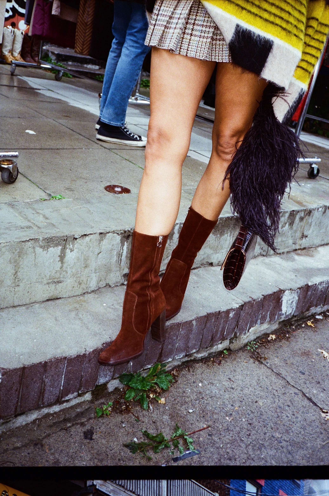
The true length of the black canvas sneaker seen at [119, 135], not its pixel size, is twenty-four centimetres.
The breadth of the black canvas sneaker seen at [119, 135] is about nine centimetres.
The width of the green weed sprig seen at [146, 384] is sixteen centimetres.
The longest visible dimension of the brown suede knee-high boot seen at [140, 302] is thirty-eight centimetres.
